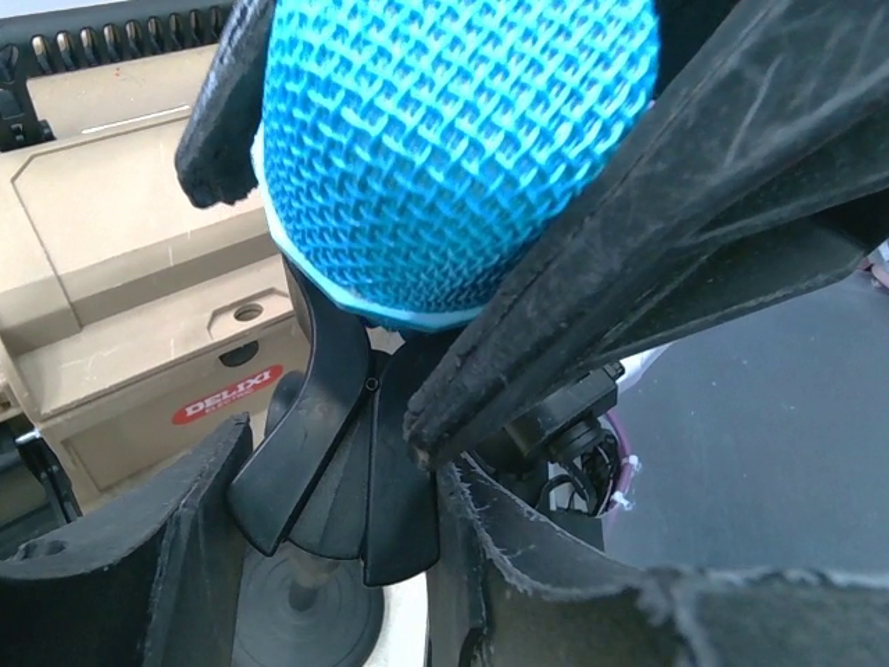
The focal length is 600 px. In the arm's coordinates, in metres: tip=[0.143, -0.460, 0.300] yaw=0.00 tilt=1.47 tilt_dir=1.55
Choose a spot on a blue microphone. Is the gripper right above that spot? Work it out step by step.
Blue microphone: at (452, 110)
Going straight down, the gripper lands at: (341, 436)
Error right in the image: about 0.003 m
Error up in the image: about -0.012 m (measured parallel to the ground, though from here the point appears above the landing spot)
Image right, in the arm's axes = (cos(yaw), sin(yaw)) = (cos(0.00), sin(0.00)) = (1.000, 0.000)
Image up, in the arm's axes = (-sin(yaw), cos(yaw)) = (0.000, 1.000)
Move = error right * image right + error up * image up = 0.003 * (1.000, 0.000) + (-0.012) * (0.000, 1.000) = (0.003, -0.012) m
Target = tip + move = (0.143, -0.460) + (0.003, -0.012) = (0.146, -0.472) m
Length of the move = sqrt(0.003^2 + (-0.012)^2) = 0.012 m
Lined up (within 0.02 m)? 0.012 < 0.02, so yes
